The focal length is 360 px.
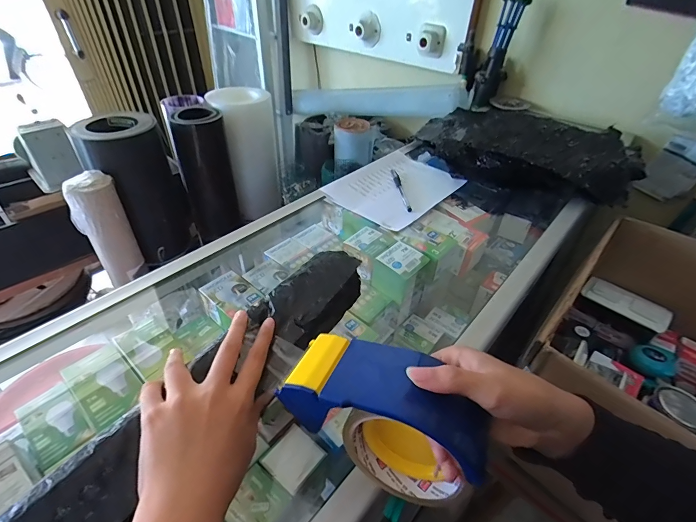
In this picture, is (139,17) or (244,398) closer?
(244,398)

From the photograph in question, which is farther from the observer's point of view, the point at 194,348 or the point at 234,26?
the point at 234,26

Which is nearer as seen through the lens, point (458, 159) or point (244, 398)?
point (244, 398)

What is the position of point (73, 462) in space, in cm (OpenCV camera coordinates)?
(-17.7, 12.9, 23.3)

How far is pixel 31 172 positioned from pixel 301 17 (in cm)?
126.9

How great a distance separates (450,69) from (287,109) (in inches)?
33.83

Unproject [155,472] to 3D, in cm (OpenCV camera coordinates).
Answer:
(-11.6, 12.7, 21.7)

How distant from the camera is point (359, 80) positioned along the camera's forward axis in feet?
5.159

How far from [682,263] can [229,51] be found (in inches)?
75.00

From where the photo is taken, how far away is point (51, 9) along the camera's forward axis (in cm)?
156.0

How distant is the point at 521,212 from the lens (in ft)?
2.489

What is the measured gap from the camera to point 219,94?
130.8cm

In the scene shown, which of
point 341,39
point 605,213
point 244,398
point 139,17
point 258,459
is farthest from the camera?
point 139,17

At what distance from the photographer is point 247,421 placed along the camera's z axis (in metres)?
0.259

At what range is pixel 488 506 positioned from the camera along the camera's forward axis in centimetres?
93.1

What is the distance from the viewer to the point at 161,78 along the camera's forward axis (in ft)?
6.702

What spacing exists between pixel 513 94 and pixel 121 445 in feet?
4.603

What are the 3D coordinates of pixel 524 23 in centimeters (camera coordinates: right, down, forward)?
(53.5, -71.7, 109.1)

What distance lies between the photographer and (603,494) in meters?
0.297

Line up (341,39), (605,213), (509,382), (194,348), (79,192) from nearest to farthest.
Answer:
(509,382)
(194,348)
(605,213)
(79,192)
(341,39)

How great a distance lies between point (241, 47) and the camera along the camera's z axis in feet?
5.484

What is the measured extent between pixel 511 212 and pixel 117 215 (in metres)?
1.062

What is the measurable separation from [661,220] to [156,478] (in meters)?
1.466
